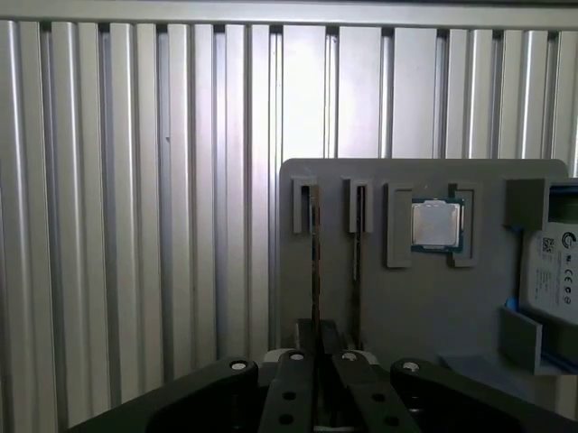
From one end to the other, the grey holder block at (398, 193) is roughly 2 inches.
